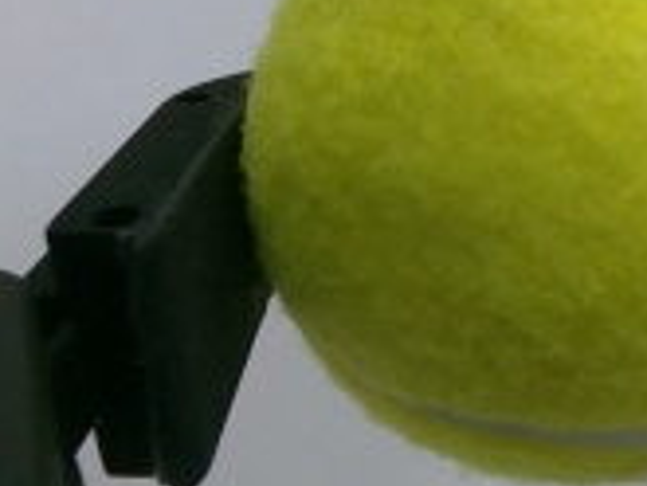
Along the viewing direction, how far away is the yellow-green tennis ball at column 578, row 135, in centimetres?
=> The camera is 6.9 cm from the yellow-green tennis ball at column 578, row 135.
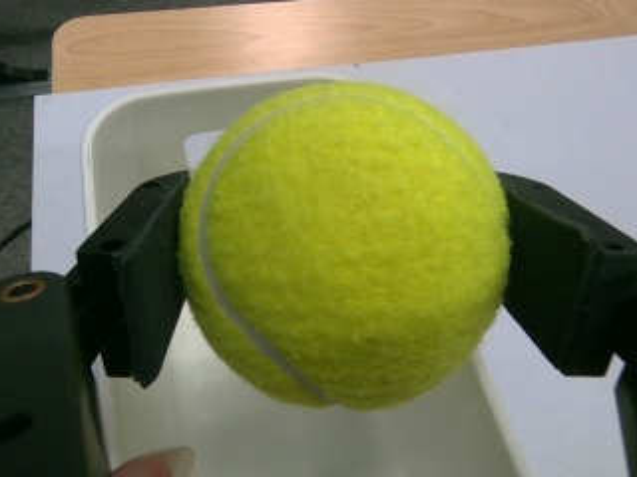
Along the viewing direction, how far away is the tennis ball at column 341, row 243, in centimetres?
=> The camera is 7.6 cm from the tennis ball at column 341, row 243.
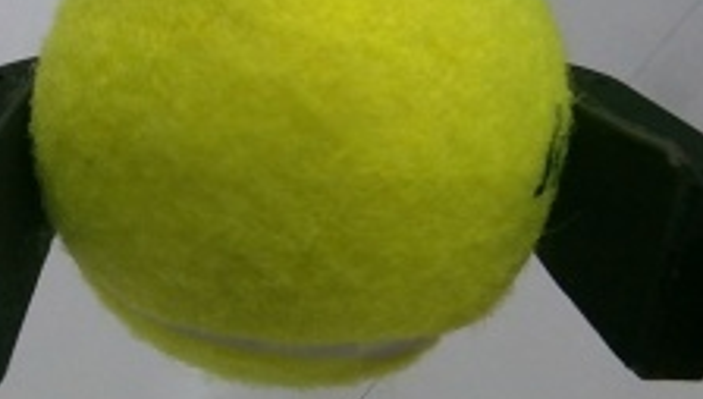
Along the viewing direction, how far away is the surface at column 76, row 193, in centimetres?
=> The camera is 8.1 cm from the surface at column 76, row 193.
